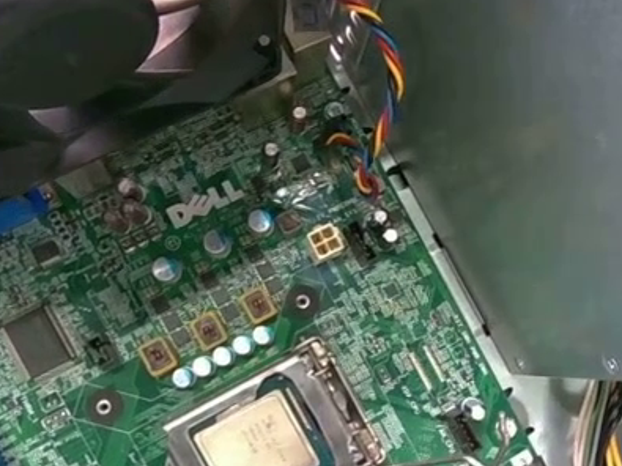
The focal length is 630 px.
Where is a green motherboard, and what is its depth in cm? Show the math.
Position in the image: (74, 321)
Edges: (1, 449), (431, 258)
Size in pixels = √((431 - 1)² + (449 - 258)²) = 471 px
Physical size ≈ 15.9 cm
Distance from the camera = focal length · physical size / size in pixels = 630 · 15.9 / 471 = 21.3 cm
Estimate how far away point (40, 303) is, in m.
0.205
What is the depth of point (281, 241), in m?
0.221
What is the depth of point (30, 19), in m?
0.106
